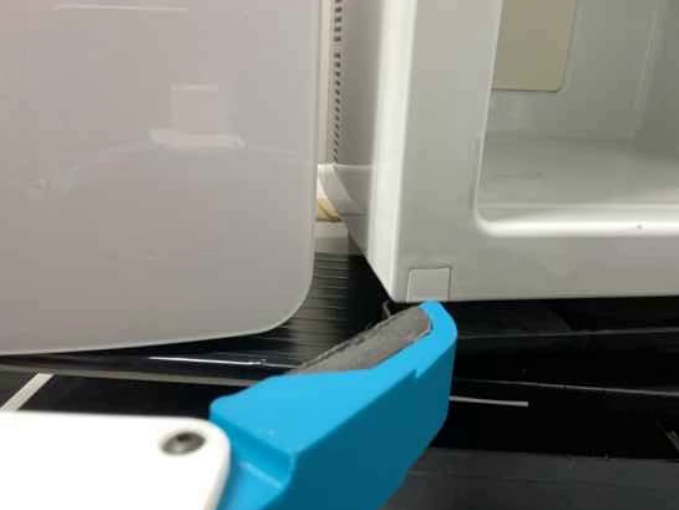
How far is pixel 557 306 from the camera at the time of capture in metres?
0.269

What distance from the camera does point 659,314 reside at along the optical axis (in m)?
0.268

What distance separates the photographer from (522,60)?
0.460 meters

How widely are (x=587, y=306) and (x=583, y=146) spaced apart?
23.7 centimetres

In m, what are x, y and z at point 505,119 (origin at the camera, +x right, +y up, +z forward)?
(0.144, 0.118, 0.484)

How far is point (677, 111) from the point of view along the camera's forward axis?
0.448 meters

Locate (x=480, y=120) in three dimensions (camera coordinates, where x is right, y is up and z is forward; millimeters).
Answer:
(54, 52, 214)

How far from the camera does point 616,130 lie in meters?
0.490

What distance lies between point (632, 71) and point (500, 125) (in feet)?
0.386

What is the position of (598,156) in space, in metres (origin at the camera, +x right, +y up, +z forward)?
(0.197, 0.075, 0.423)

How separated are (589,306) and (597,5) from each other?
0.304m

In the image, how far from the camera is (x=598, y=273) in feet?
0.827

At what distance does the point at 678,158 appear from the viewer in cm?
43.3

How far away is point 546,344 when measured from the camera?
0.826 feet

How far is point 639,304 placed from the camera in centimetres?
26.7

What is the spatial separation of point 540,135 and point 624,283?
266 mm
